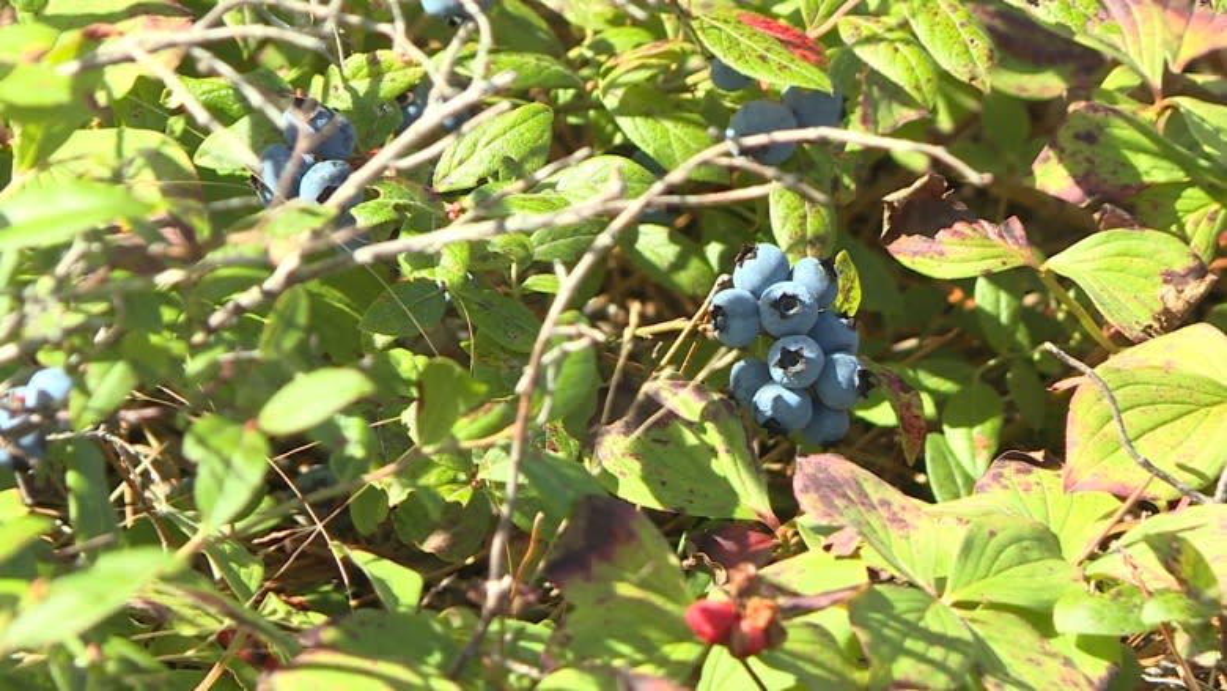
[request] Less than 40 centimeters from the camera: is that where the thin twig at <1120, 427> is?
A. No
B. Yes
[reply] B
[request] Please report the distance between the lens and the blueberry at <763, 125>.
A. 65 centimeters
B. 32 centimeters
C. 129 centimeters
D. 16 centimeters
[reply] B
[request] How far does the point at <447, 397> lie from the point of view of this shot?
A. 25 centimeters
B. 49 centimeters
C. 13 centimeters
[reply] A
